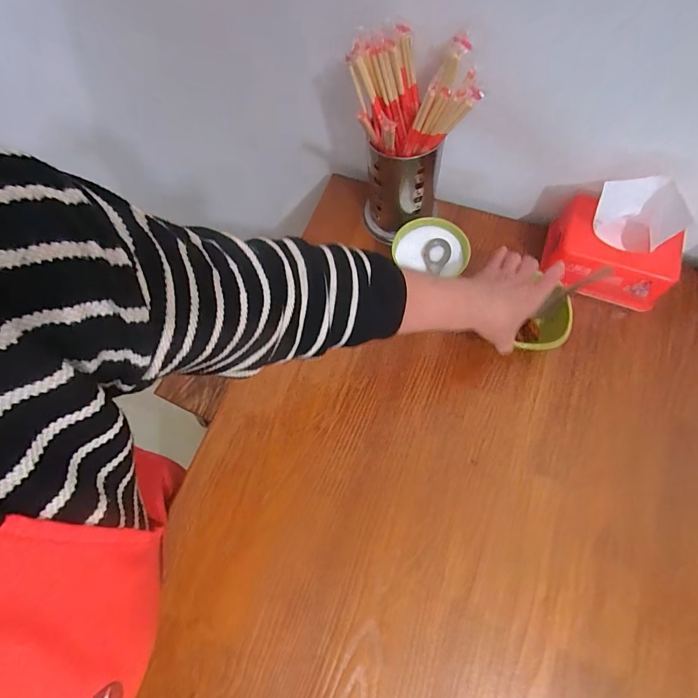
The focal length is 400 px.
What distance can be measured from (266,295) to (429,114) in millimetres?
302

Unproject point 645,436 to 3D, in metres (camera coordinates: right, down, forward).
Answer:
(0.382, 0.113, 0.520)

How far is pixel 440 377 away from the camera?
555mm

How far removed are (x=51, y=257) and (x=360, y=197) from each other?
23.09 inches

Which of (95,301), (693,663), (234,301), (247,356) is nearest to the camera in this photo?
(95,301)

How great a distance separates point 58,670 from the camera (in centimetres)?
18.0

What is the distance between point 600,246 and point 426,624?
51.7cm

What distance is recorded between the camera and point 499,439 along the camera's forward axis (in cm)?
52.4

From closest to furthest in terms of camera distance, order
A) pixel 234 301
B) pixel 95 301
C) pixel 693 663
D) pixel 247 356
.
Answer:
pixel 95 301 < pixel 234 301 < pixel 247 356 < pixel 693 663

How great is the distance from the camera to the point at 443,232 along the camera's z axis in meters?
0.58

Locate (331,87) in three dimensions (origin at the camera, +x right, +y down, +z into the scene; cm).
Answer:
(-2.5, -37.1, 57.3)

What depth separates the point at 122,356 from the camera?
0.19 metres

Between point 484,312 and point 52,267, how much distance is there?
36.0cm

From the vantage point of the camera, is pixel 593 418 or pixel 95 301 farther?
pixel 593 418

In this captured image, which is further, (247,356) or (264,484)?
(264,484)

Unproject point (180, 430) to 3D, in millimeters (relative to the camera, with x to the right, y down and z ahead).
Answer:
(-541, 261, 1302)

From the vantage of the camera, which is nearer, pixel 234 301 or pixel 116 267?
pixel 116 267

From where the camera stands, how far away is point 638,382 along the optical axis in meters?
0.55

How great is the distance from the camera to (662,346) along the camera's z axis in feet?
1.83

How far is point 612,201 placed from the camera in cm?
50.4

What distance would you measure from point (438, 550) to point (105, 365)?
1.427 ft

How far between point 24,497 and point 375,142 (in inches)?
18.19

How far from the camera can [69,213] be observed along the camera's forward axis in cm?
16.6
